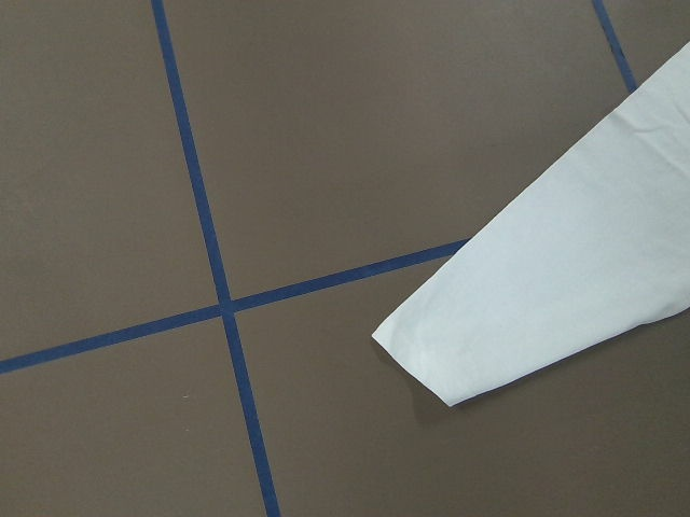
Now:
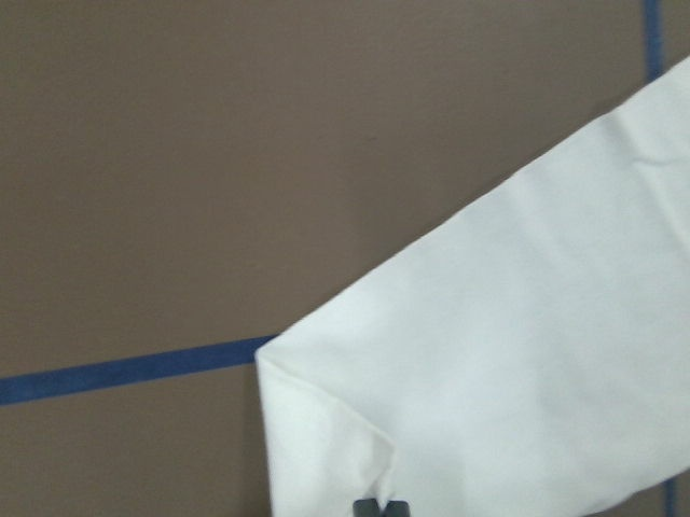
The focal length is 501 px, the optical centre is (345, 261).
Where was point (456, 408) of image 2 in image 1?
[570, 266]
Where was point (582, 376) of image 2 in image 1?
[637, 243]
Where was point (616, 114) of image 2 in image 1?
[615, 112]
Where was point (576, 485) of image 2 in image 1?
[651, 301]
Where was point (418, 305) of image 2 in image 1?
[537, 219]
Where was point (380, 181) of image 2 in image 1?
[503, 166]
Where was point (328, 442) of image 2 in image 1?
[509, 282]
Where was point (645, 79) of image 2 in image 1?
[627, 93]
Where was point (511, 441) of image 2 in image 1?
[606, 280]
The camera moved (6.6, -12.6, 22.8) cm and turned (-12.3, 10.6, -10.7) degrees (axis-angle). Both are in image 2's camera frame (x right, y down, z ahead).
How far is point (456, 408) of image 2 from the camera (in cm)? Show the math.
In image 1: (570, 266)
Lens distortion: small
With the camera's turn undone = (570, 266) rotated by (12.3, -10.6, 10.7) degrees = (474, 192)
Shift in y = 192 - 408 = -216 px
Pixels from centre = 192 - 261 = -69 px
Depth = (focal length * move down - pixels from centre * move ahead) / shift = (501 * (-12.6) - (-69) * 22.8) / (-216) = (-6312.6 - (-1573.2)) / (-216) = -4739.4 / (-216) = 21.9 cm
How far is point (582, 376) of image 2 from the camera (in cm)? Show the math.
In image 1: (637, 243)
Lens distortion: small
With the camera's turn undone = (637, 243) rotated by (12.3, -10.6, 10.7) degrees = (536, 183)
Shift in y = 183 - 376 = -193 px
Pixels from centre = 183 - 261 = -78 px
Depth = (focal length * move down - pixels from centre * move ahead) / shift = (501 * (-12.6) - (-78) * 22.8) / (-193) = (-6312.6 - (-1778.4)) / (-193) = -4534.2 / (-193) = 23.5 cm
